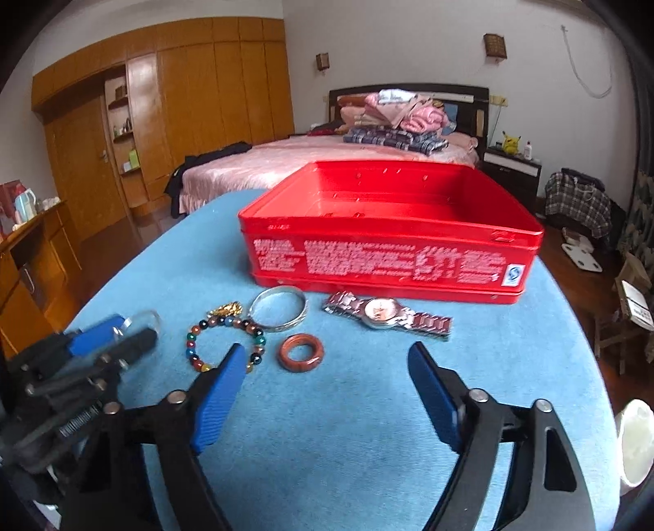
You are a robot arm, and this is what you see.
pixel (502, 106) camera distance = 135.6 cm
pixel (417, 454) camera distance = 9.7 cm
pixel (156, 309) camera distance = 20.6 cm
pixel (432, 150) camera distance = 114.5 cm
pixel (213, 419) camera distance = 6.9 cm
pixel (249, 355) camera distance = 16.0 cm
